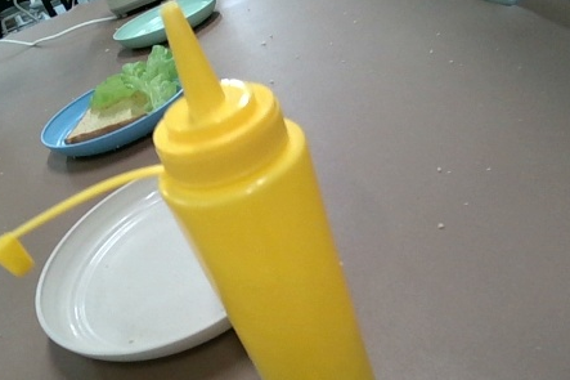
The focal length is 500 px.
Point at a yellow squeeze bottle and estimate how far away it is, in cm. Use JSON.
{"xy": [238, 179], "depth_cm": 13.5}
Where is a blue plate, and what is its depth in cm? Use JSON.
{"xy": [61, 125], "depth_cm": 62.0}
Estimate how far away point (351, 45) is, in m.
0.562
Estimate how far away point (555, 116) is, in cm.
34.0
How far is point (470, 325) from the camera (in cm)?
23.7
